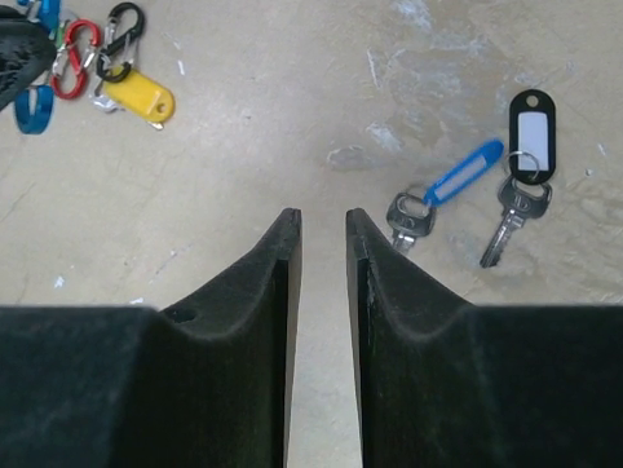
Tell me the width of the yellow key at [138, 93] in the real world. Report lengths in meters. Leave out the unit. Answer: 0.022
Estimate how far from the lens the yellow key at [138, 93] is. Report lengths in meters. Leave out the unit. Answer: 0.303
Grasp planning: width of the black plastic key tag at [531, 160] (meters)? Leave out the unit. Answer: 0.021
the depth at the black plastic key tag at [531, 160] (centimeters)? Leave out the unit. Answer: 25.3
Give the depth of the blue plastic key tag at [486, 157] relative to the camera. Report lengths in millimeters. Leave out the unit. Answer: 261
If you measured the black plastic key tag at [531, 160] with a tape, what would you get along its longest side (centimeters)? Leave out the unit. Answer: 4.8
